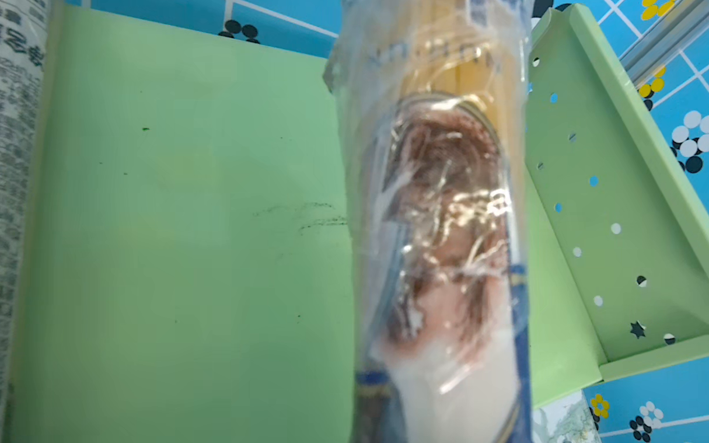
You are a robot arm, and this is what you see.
Which of the spot at 485,206 and the spot at 681,424 is the camera farther from? -> The spot at 681,424
distance the spot at 673,90 and the spot at 179,44
(in m) -> 0.571 m
Is the spot at 582,146 at less than 0.09 m from the camera? Yes or no? -> No
Please report the distance between the lens and the spot at 673,90. (in m) -> 0.451 m
What's the depth of the spot at 329,196 in this frame? (in m) -> 0.191 m
The spot at 179,44 and the spot at 378,175: which of them is farther from the lens? -> The spot at 179,44
